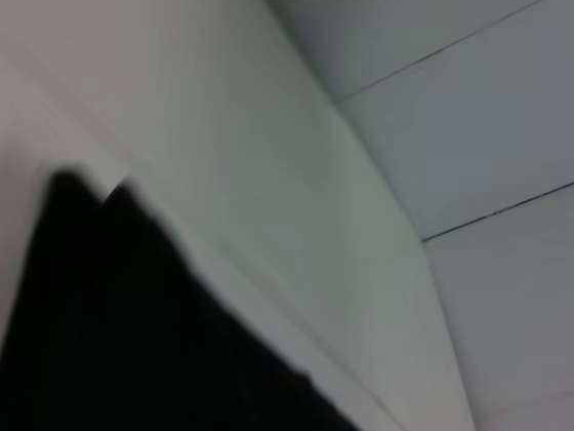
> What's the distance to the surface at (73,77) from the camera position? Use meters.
The camera sees the surface at (73,77) at a depth of 0.350 m.
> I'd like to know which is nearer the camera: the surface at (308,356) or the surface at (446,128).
In this photo, of the surface at (308,356) and the surface at (446,128), the one closer to the camera is the surface at (308,356).
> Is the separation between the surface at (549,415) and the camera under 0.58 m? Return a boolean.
False
